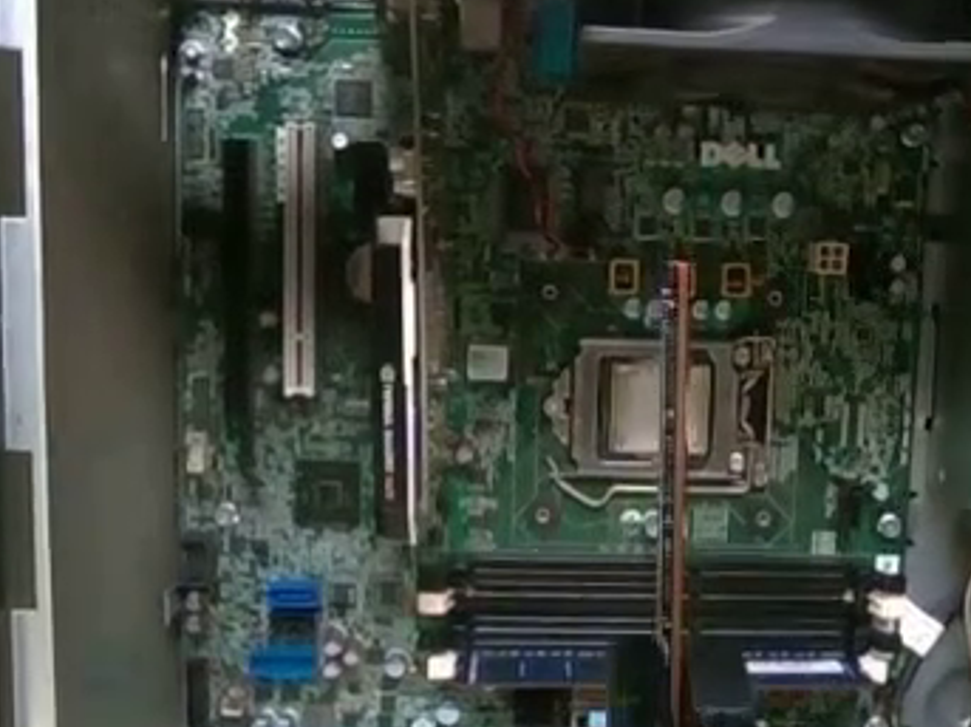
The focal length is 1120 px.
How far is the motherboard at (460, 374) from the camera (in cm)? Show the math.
Physical size ≈ 24.5 cm
Endpoints: (183, 373), (916, 377)
Size in pixels = √((916 − 183)² + (377 − 373)²) = 733 px
Depth = focal length × physical size / size in pixels = 1120 × 24.5 / 733 = 37.4 cm
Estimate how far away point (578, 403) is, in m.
0.371
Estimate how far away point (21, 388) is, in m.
0.216
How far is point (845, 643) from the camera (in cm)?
38.0
